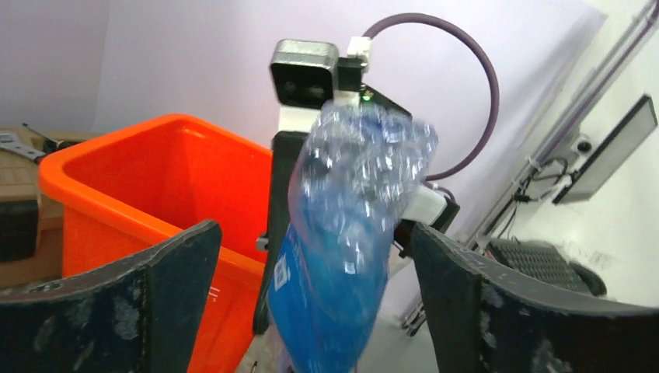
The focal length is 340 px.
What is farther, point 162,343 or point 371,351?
point 371,351

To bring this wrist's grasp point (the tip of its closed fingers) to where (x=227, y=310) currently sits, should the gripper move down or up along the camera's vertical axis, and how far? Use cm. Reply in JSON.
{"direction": "down", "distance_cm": 11.7}

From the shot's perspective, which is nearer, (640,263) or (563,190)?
(563,190)

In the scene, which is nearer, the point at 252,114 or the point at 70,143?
the point at 70,143

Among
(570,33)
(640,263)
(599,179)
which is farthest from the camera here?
(640,263)

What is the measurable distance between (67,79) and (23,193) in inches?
15.01

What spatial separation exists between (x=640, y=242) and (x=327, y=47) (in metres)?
0.951

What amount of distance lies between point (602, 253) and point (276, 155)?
36.54 inches

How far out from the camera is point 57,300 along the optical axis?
2.50 inches

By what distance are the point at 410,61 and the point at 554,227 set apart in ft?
1.730

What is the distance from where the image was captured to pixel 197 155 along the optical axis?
588 mm

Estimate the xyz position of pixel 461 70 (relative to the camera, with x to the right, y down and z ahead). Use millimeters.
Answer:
(279, -247, 697)

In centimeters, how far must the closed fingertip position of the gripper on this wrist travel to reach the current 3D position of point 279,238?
5.6

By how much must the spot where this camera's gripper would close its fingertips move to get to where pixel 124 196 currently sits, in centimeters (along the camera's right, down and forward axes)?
(-28.1, -0.7, 31.9)

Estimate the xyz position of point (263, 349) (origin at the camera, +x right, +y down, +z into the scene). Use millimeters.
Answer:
(-135, 331, 687)

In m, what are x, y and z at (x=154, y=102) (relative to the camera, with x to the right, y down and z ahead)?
(-0.440, -0.216, 0.841)

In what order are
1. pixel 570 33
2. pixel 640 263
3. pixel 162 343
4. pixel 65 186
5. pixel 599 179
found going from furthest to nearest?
pixel 640 263, pixel 599 179, pixel 570 33, pixel 65 186, pixel 162 343

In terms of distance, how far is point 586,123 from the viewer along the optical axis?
693mm

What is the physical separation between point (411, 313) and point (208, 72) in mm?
821

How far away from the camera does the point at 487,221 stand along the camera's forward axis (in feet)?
2.530

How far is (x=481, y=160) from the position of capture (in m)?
0.755

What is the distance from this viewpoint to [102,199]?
325mm

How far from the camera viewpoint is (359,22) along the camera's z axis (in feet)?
2.297

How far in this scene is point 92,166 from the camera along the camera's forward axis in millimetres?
388

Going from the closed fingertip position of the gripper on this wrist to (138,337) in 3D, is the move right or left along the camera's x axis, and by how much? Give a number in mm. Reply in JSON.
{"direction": "left", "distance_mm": 44}

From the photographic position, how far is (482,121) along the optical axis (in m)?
0.727

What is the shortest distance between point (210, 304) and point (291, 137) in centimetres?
24.1
